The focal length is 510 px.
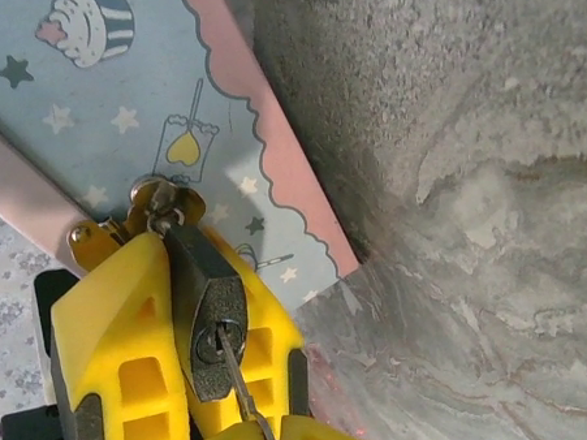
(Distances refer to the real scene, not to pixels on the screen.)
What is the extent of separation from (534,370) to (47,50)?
133mm

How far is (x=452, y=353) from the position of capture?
0.513 ft

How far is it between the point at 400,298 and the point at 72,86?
12.3cm

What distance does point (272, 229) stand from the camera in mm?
170

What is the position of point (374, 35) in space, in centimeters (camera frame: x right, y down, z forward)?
(1.9, -4.4, 12.6)

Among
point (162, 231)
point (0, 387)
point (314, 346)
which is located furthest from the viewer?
point (0, 387)

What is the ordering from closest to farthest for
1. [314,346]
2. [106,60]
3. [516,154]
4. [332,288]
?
1. [516,154]
2. [106,60]
3. [332,288]
4. [314,346]

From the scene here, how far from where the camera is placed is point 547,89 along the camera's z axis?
8.3cm

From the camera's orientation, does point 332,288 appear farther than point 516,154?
Yes

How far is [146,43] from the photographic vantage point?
0.121m

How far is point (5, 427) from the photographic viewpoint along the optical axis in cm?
14.8

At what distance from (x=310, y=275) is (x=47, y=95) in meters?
0.110

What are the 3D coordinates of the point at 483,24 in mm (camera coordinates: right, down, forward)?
(32, -33, 90)

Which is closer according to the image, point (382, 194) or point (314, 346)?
point (382, 194)

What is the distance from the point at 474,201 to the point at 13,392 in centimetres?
81.4

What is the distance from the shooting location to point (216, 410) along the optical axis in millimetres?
118

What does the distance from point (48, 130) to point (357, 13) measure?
8.1 cm

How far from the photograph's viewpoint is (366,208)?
0.572 ft

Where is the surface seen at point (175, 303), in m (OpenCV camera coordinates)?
(-0.027, 0.019, 0.115)

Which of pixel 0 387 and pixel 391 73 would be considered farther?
pixel 0 387

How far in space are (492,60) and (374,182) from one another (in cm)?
7.1

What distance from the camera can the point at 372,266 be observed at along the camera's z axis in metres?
0.192

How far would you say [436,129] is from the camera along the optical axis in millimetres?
116
